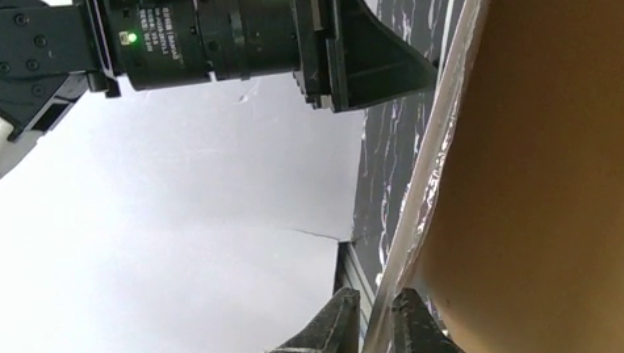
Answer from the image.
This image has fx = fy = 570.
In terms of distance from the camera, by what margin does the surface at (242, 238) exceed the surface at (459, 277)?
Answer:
29.8 centimeters behind.
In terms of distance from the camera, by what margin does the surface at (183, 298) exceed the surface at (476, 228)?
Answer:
33.9 centimeters behind.
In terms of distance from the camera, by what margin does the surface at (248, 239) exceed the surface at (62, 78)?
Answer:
31.3 centimeters behind.
